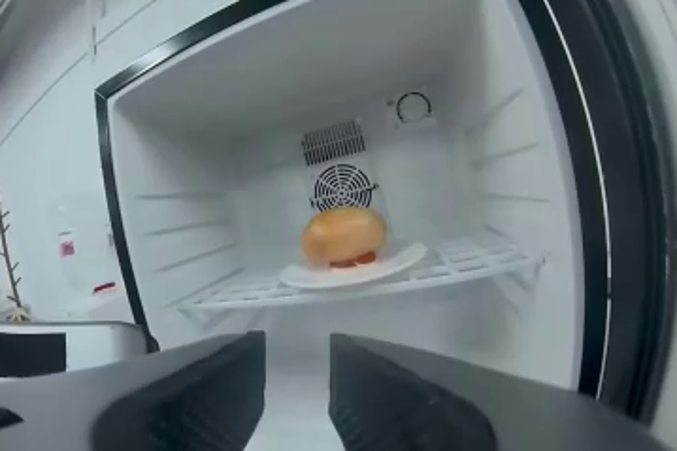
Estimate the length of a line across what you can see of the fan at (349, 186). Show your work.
Actual size ≈ 8.8 cm
Opposite edges: (313, 186), (376, 186)
Size in the image = 376 - 313 = 63 px
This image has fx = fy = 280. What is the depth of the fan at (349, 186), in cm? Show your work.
Distance from the camera = focal length * actual size / size in the image = 280 * 8.8 / 63 = 39.1 cm
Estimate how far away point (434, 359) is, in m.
0.077
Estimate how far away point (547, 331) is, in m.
0.181
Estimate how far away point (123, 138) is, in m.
0.276
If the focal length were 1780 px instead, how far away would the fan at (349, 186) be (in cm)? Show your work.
Distance from the camera = focal length * actual size / size in the image = 1780 * 8.8 / 63 = 248.6 cm
